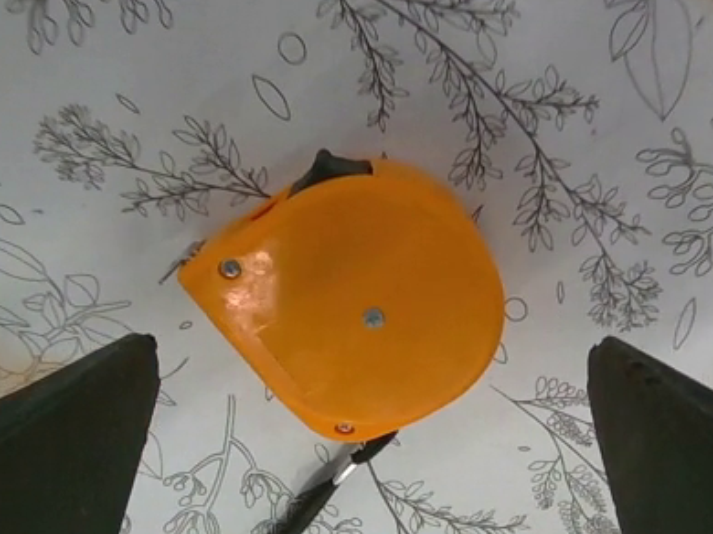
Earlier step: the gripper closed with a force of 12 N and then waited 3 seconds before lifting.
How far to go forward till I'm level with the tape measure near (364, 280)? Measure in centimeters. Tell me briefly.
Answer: 0.8 centimeters.
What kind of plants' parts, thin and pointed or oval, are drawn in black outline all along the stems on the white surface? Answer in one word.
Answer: Leaves
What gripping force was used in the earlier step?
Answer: 12 N
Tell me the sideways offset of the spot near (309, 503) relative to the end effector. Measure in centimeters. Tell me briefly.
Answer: Close to 1.7 centimeters to the left.
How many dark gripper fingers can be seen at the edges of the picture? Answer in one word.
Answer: Two
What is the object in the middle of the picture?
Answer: An orange tape measure
